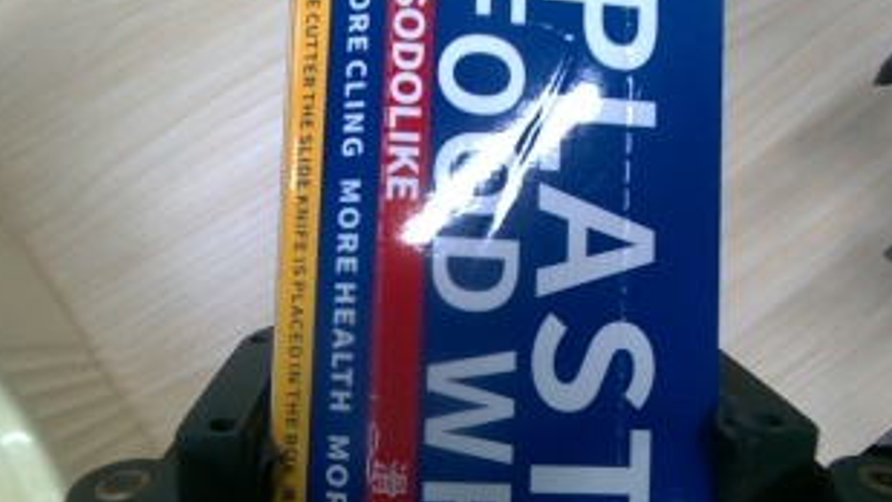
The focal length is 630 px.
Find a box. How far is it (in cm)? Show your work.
Pixel: (495, 405)
Endpoints: (279, 321), (715, 327)
Span in pixels = sqrt((715 - 279)^2 + (327 - 321)^2) = 436 px
Real span ≈ 5.3 cm
Distance = focal length * real span / span in pixels = 630 * 5.3 / 436 = 7.7 cm
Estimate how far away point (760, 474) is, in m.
0.071
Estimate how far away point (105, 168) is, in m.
0.301
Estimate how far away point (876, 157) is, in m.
0.374
